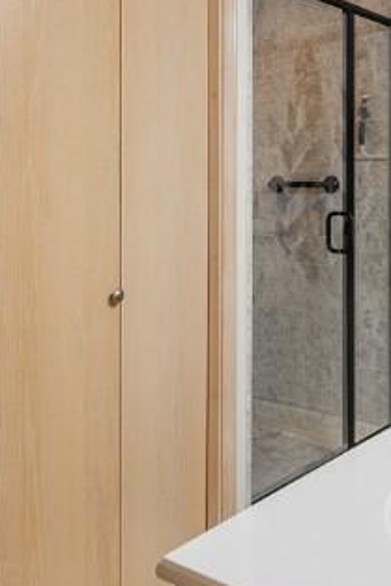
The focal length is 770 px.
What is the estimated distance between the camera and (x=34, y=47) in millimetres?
1723

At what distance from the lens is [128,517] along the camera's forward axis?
6.93 feet

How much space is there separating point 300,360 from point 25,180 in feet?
5.64

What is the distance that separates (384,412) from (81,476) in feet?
6.17

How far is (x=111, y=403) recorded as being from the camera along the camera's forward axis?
79.8 inches

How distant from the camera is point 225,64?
219 centimetres

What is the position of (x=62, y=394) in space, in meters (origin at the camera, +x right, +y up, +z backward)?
(-0.32, -0.24, -1.90)

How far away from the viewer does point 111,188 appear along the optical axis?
195 cm

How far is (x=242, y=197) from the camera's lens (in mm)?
2319

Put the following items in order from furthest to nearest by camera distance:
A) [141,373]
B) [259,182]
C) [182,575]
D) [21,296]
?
[259,182], [141,373], [21,296], [182,575]

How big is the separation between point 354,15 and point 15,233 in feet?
6.38

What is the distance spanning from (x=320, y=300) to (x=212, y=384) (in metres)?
0.99

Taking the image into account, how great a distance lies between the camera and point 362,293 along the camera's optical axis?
346 cm

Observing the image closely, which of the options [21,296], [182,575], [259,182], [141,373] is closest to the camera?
[182,575]

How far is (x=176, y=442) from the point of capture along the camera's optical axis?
2245mm

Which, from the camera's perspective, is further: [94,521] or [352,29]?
[352,29]

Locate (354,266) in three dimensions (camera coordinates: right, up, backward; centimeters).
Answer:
(68, 12, -328)

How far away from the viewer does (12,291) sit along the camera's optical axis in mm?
1750

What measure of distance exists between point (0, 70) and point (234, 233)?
2.92 feet

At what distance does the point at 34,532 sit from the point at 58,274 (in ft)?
1.97

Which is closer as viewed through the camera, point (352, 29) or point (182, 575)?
point (182, 575)

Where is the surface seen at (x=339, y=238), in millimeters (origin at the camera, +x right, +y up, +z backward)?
(590, 227, -3140)

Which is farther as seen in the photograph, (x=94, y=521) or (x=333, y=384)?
(x=333, y=384)
